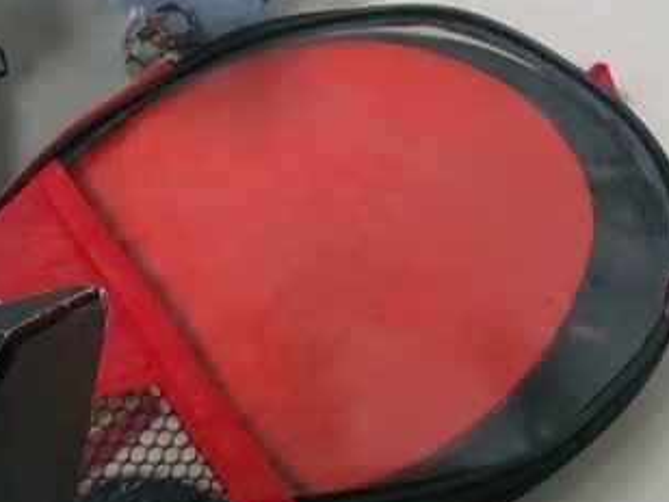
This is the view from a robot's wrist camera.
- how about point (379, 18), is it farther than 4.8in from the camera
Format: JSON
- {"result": true}
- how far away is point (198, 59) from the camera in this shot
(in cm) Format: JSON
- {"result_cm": 29.0}
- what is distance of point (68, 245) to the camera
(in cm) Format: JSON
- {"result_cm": 24.2}
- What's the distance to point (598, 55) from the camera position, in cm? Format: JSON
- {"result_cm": 30.5}
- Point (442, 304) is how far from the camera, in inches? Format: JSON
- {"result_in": 9.2}
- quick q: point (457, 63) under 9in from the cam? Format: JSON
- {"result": false}
